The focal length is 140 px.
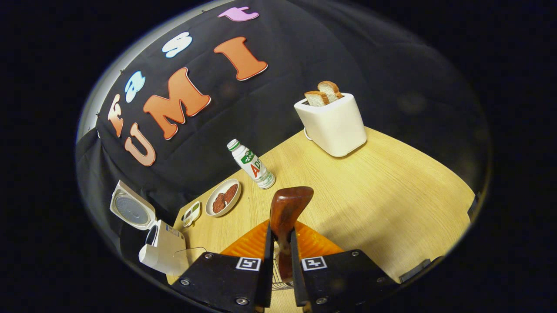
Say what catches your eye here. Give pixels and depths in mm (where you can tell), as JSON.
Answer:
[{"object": "white toaster", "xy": [333, 124], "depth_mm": 289}, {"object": "wire chopstick holder", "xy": [275, 278]}, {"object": "plate", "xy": [223, 201], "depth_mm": 514}, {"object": "dark brown wooden spoon", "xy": [288, 204]}, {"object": "white rice cooker", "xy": [162, 251]}, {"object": "clear container", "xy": [192, 256]}]

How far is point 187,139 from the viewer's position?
2.045 feet

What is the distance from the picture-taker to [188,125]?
587 mm

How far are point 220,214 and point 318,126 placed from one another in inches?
18.58

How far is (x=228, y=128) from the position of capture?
643 millimetres

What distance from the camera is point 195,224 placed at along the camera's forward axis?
1.686 feet

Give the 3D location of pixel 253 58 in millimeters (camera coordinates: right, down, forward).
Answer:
(-122, -534, 474)

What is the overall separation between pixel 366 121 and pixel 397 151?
561mm

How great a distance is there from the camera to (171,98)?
480mm

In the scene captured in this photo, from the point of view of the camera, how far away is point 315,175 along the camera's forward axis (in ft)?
1.23

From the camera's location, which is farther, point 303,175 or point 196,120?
point 196,120

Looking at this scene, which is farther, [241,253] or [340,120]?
[340,120]

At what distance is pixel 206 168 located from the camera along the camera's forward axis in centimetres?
74.0

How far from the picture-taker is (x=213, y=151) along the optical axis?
691 millimetres

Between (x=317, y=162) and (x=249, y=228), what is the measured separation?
29.8 cm

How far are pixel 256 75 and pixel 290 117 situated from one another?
11.48 inches

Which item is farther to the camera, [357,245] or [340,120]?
[340,120]

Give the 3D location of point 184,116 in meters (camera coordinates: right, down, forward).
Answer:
(-0.485, -0.249, 0.555)
